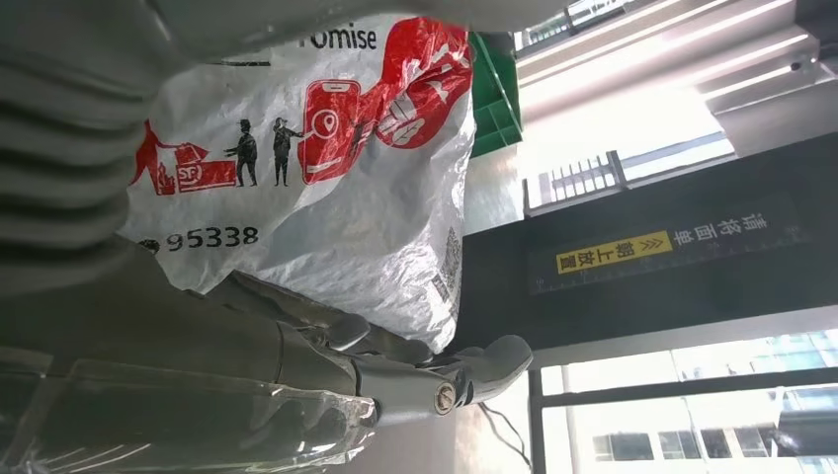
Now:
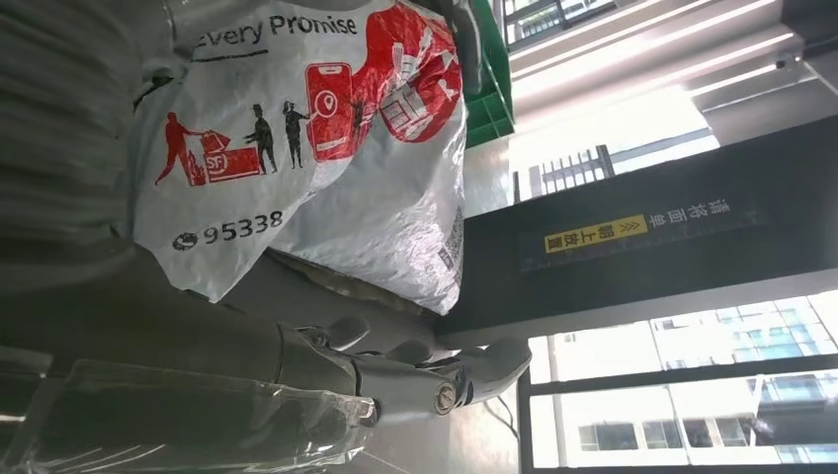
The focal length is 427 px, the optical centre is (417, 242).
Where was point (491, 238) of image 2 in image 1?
[498, 256]
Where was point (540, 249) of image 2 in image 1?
[551, 269]
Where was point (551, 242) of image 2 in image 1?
[564, 261]
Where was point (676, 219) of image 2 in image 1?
[704, 236]
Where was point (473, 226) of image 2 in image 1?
[476, 244]
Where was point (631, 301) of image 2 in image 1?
[656, 330]
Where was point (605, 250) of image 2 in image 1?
[625, 270]
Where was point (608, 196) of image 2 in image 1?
[626, 209]
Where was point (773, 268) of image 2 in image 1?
[824, 294]
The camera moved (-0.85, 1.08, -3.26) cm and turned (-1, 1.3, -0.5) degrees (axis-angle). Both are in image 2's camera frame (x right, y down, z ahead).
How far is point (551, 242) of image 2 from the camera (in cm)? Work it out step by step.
Match in image 1: (564, 261)
Lens distortion: small
With the camera's turn undone = (564, 261) rotated by (1, -1.3, 0.5) degrees = (553, 255)
Disparity in y = 255 − 242 = 13 px
Pixels from centre = 255 − 242 = 13 px
Depth = (focal length × move down − pixels from centre × move ahead) / disparity = (427 × 1.08 − 13 × (-3.26)) / 13 = (461.16 − (-42.38)) / 13 = 503.54 / 13 = 38.7 cm
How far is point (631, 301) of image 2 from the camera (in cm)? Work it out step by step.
Match in image 1: (656, 330)
Lens distortion: small
With the camera's turn undone = (656, 330) rotated by (1, -1.3, 0.5) degrees = (642, 323)
Disparity in y = 323 − 301 = 22 px
Pixels from centre = 323 − 242 = 81 px
Depth = (focal length × move down − pixels from centre × move ahead) / disparity = (427 × 1.08 − 81 × (-3.26)) / 22 = (461.16 − (-264.06)) / 22 = 725.22 / 22 = 33.0 cm
